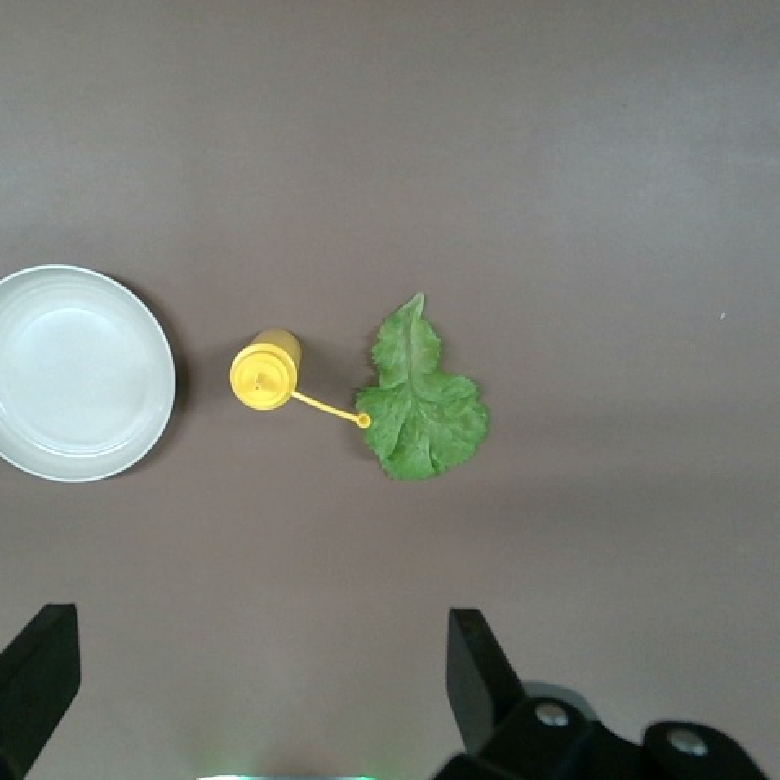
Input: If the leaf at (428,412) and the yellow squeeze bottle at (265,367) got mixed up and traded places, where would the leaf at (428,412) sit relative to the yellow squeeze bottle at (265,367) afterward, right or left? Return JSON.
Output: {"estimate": "left"}
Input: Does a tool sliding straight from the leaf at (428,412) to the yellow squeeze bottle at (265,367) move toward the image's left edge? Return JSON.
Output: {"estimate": "yes"}
